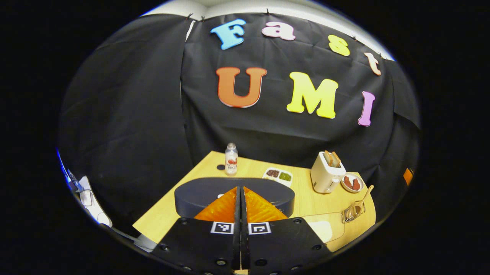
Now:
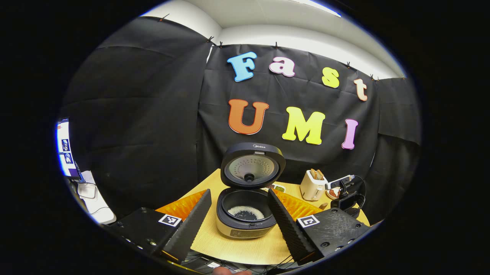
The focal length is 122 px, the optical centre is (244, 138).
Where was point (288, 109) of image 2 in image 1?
[292, 75]
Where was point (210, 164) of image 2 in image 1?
[204, 145]
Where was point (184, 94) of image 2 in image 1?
[163, 72]
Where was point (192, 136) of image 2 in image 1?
[180, 117]
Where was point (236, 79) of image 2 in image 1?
[223, 47]
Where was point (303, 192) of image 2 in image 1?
[315, 181]
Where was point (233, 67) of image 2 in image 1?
[218, 35]
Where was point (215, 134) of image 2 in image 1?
[204, 111]
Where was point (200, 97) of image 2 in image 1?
[183, 72]
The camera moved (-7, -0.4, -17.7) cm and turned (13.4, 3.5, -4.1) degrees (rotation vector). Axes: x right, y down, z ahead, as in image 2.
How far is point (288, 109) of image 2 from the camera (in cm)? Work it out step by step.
Same point in image 1: (292, 75)
Lens distortion: too large to triangulate
Depth by eye ~ 87.9 cm
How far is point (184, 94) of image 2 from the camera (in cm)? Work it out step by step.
Same point in image 1: (163, 72)
Lens distortion: too large to triangulate
Depth by eye ~ 76.9 cm
